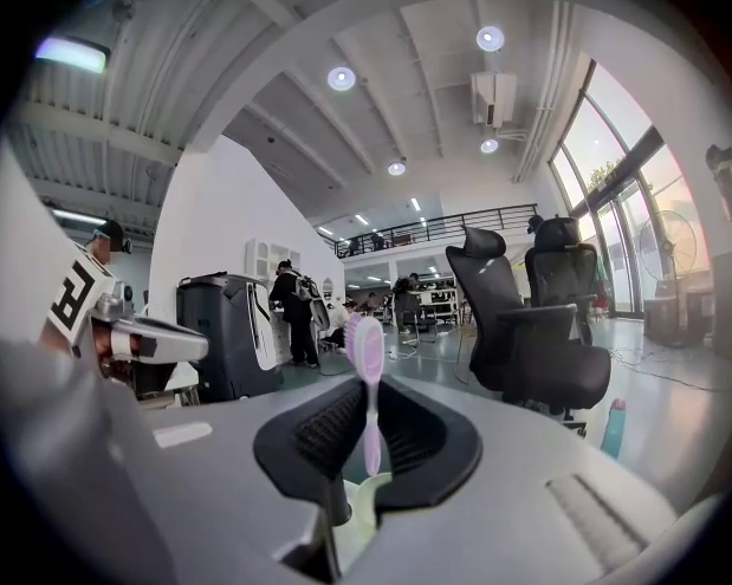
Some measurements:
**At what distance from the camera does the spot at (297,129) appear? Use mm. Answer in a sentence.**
Along the camera's viewing axis, the spot at (297,129) is 3987mm out.

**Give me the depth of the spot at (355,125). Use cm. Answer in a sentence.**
The distance from the camera to the spot at (355,125) is 419.1cm.

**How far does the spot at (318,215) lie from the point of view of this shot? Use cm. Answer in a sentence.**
The range from the camera to the spot at (318,215) is 711.9cm.

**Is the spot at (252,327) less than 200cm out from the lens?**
Yes

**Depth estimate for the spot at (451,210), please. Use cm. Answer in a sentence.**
The camera sees the spot at (451,210) at a depth of 530.4cm.

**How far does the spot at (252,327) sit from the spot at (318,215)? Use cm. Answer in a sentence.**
The estimated distance from the spot at (252,327) to the spot at (318,215) is 689.2cm.

